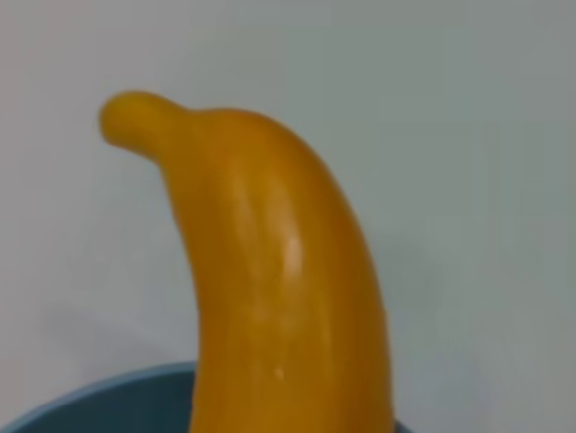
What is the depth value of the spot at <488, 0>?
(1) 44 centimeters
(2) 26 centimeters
1
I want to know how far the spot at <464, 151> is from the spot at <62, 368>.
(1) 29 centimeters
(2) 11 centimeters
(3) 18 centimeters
3
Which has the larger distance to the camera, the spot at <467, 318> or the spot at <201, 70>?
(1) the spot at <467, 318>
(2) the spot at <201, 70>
2
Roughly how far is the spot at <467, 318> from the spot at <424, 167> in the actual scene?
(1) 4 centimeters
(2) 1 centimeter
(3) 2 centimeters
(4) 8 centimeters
4
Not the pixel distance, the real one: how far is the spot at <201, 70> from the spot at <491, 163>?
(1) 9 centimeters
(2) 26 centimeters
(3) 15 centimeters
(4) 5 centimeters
3
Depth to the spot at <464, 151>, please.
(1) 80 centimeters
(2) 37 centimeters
2
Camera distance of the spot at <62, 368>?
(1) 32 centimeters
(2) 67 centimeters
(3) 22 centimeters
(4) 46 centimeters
1
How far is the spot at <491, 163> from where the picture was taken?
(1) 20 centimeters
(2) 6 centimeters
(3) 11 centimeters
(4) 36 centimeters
4
